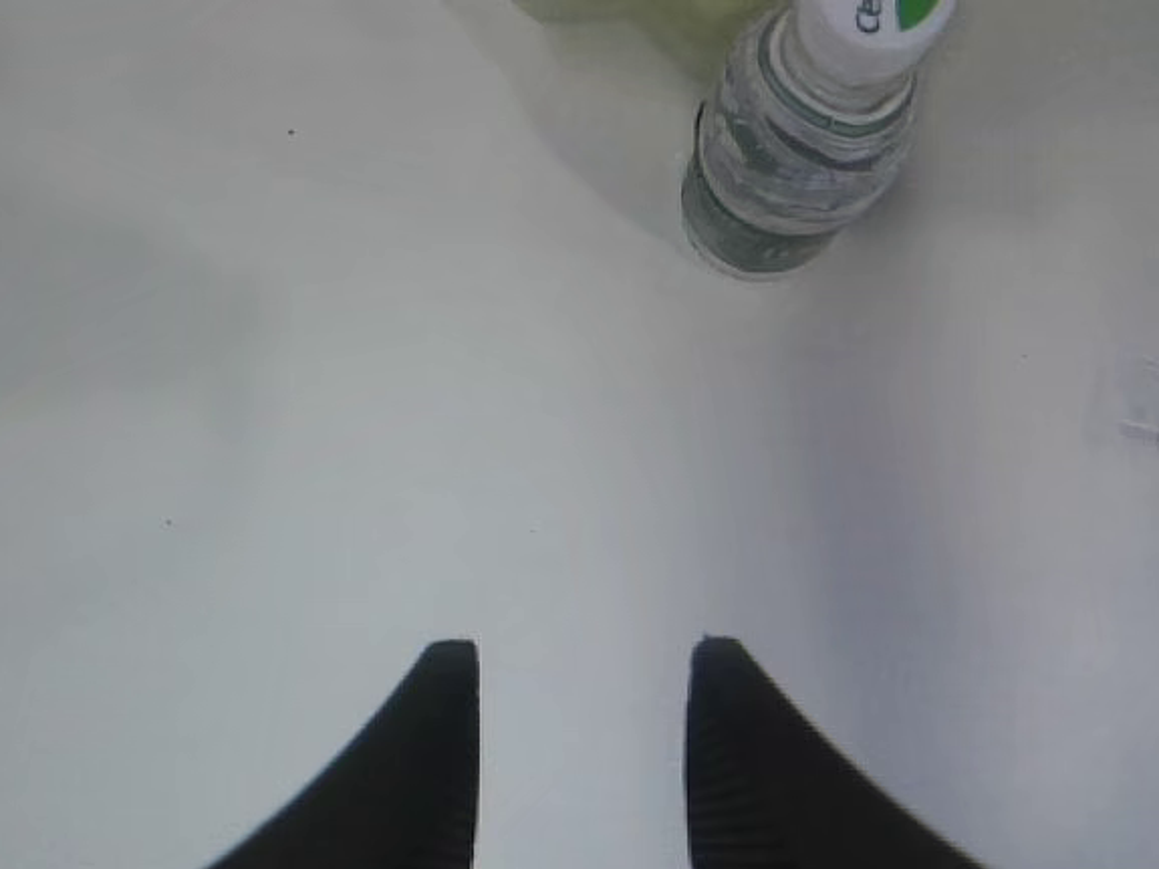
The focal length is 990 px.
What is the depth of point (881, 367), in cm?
38.5
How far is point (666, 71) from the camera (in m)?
0.392
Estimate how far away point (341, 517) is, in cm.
39.5
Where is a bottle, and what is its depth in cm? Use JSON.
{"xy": [807, 121], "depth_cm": 25.2}
